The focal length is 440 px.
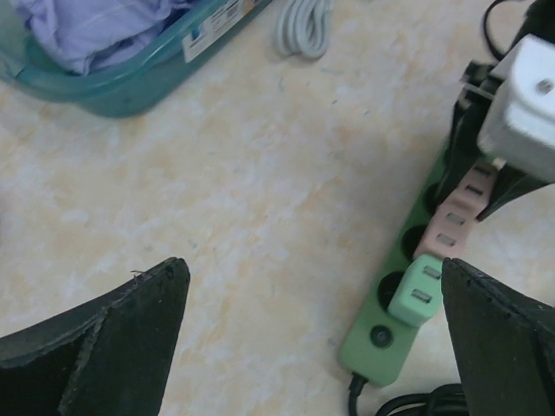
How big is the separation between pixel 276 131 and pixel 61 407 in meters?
0.368

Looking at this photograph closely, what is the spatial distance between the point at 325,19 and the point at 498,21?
193 millimetres

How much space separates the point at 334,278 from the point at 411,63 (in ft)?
0.809

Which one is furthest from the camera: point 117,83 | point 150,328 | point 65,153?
point 65,153

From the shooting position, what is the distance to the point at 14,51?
40.4 cm

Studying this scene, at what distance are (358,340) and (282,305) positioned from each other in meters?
0.072

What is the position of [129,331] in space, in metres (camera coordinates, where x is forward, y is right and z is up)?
(0.105, -0.035, -0.029)

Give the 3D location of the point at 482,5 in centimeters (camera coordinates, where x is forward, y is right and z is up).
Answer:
(47.7, 23.4, 23.1)

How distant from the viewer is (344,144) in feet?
1.362

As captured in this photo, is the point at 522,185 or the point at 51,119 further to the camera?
the point at 51,119

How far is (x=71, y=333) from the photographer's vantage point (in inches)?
3.39

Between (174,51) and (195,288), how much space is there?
8.38 inches

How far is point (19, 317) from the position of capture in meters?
0.370

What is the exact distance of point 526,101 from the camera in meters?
0.164

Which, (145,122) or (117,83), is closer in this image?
(117,83)

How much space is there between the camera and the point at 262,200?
1.303 feet

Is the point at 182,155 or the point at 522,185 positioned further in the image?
the point at 182,155

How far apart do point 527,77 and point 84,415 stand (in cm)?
18.4

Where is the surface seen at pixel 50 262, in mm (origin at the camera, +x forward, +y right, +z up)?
(388, -193, -47)

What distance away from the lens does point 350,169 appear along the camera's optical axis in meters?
0.404

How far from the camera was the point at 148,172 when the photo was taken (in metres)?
0.418

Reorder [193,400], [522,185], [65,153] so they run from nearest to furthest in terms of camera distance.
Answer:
1. [522,185]
2. [193,400]
3. [65,153]

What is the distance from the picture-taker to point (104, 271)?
38.1 centimetres
